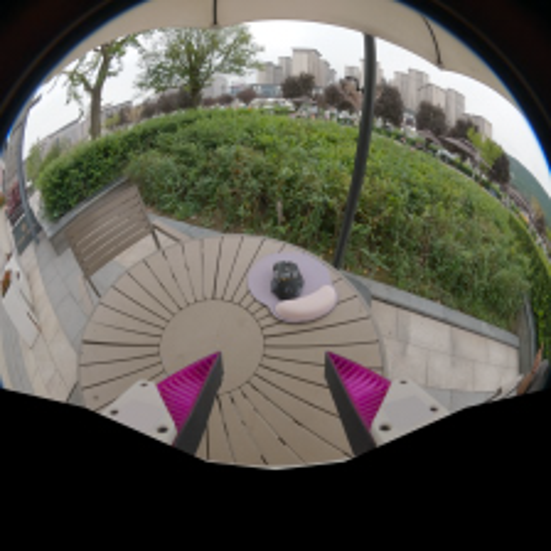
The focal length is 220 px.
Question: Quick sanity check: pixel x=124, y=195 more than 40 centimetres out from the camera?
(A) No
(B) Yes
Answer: (B)

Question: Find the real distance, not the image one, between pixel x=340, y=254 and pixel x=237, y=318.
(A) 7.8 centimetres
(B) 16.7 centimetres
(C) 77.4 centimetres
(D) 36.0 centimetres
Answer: (C)

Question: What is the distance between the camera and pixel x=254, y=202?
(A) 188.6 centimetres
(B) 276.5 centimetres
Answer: (A)

